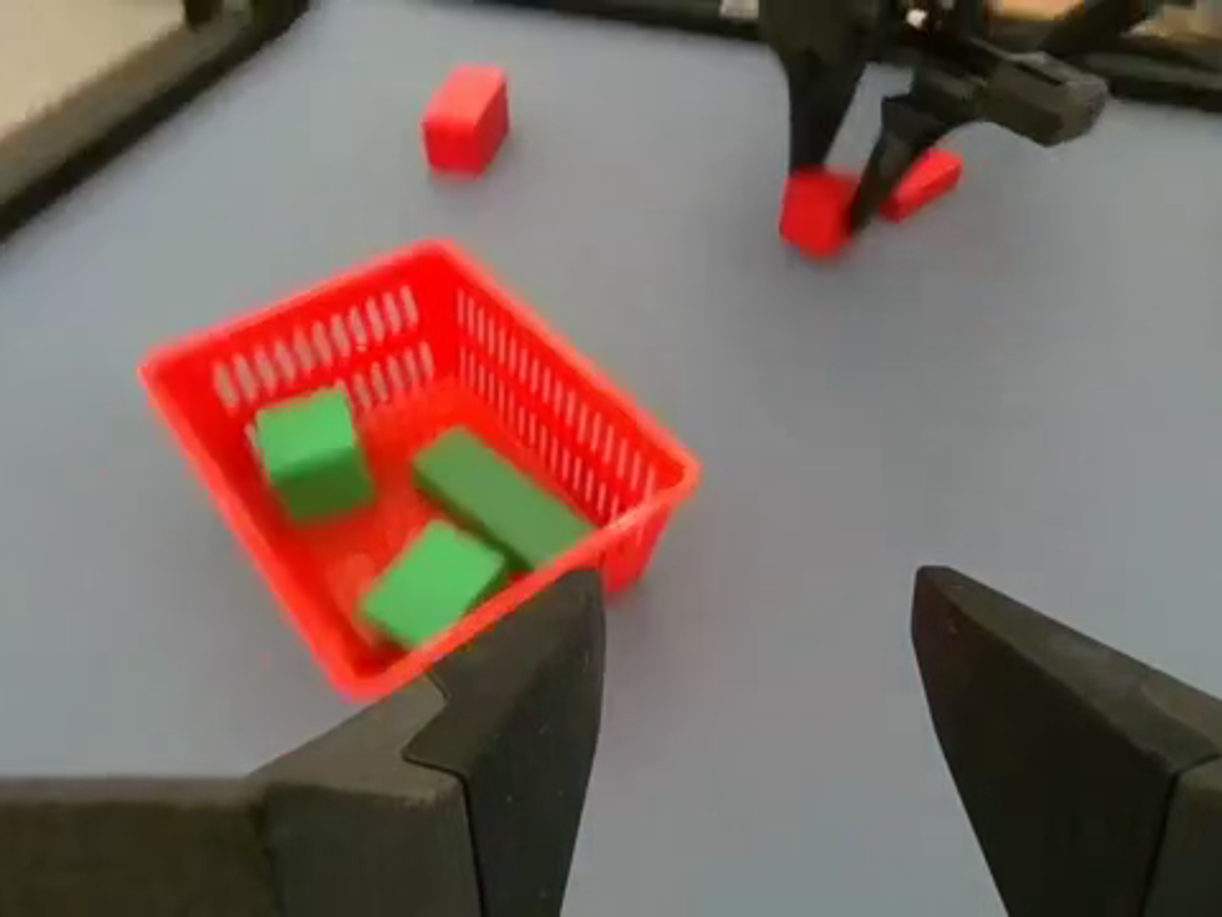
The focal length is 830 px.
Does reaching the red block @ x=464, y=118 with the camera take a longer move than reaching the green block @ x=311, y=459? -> yes
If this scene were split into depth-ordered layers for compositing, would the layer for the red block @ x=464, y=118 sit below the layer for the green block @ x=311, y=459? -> yes
